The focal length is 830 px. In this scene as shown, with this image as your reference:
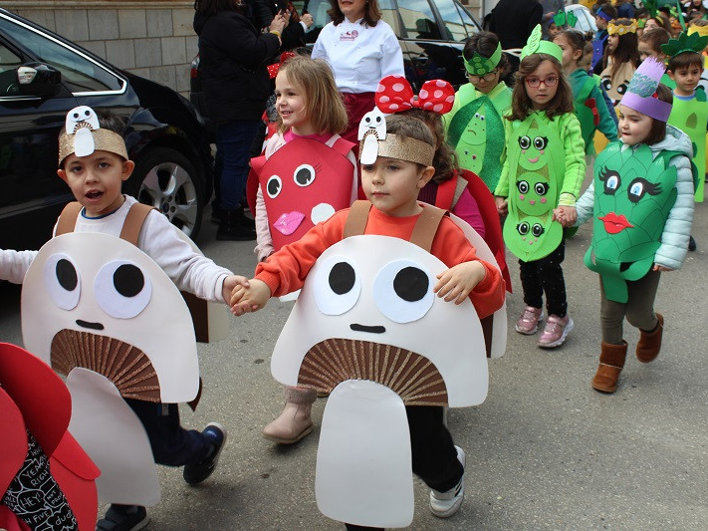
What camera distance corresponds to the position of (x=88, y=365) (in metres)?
2.59

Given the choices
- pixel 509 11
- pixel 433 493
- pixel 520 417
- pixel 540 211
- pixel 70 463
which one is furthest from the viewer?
pixel 509 11

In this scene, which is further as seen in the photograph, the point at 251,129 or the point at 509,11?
the point at 509,11

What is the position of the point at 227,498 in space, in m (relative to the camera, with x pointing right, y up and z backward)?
(-0.47, -0.87, -3.11)

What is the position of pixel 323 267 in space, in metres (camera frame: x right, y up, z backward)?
(-0.09, -0.01, -2.41)

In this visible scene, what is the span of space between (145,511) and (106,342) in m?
0.73

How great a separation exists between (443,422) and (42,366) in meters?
1.24

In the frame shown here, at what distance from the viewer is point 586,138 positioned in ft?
18.0

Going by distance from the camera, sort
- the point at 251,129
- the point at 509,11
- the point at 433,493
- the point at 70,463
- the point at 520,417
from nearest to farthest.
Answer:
1. the point at 70,463
2. the point at 433,493
3. the point at 520,417
4. the point at 251,129
5. the point at 509,11

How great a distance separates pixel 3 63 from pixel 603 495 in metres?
3.97

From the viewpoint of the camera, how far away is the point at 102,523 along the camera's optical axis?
283 cm

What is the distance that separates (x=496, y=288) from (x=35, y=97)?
343 centimetres

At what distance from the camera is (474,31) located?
9412 millimetres

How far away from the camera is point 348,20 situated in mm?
4966

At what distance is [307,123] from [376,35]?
1.69m

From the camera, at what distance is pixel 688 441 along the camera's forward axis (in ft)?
11.7

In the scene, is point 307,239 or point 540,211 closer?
point 307,239

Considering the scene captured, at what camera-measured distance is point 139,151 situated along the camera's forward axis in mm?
5510

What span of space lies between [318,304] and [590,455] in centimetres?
163

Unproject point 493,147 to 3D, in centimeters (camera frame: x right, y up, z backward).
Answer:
(76, 64, -449)

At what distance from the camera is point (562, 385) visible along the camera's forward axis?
13.4 ft

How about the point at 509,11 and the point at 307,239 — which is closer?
the point at 307,239

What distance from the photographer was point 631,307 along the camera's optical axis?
391 cm
